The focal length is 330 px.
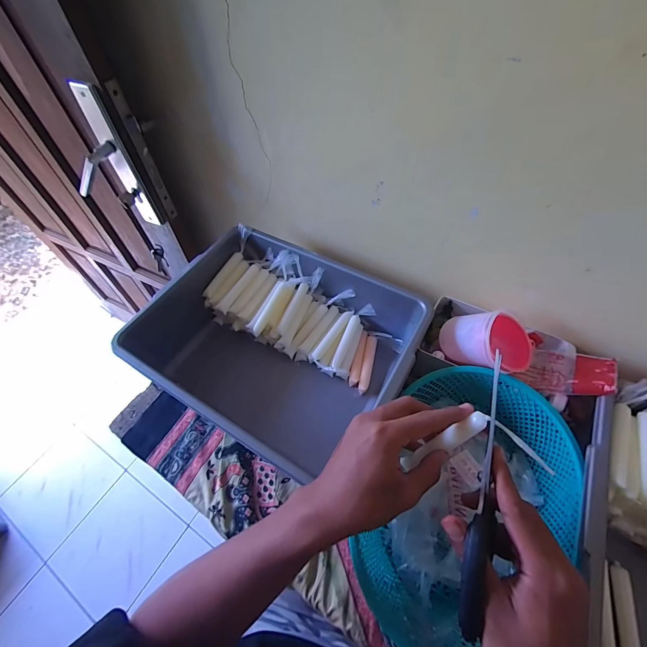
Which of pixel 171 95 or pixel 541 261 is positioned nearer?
pixel 541 261

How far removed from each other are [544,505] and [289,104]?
612 mm

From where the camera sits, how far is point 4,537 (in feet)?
3.300

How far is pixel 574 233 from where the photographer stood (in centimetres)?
37.9

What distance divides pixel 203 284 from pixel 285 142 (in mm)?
269

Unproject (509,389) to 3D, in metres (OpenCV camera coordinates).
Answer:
(0.246, 0.087, 0.446)

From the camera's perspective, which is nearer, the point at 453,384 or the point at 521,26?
the point at 521,26

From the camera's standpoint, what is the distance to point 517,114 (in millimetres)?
325

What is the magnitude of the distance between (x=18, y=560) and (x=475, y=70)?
1.633 metres

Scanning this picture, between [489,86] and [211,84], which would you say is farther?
[211,84]

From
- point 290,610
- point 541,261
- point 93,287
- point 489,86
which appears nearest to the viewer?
point 489,86

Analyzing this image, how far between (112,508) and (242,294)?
967 mm

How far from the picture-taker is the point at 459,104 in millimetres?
347

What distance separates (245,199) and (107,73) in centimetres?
26.4

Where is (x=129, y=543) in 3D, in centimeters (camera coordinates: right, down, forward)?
(-59.5, 67.1, 100.5)

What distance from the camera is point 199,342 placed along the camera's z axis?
0.604 meters

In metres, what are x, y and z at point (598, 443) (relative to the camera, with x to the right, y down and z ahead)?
(0.303, 0.132, 0.377)

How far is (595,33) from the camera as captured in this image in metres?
0.262

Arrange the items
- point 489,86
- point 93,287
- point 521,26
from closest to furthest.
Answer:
point 521,26 → point 489,86 → point 93,287

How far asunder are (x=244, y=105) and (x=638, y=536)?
765 mm

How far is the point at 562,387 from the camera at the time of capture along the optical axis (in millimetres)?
435

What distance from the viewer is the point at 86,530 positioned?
1018 millimetres

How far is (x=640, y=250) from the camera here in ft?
1.163
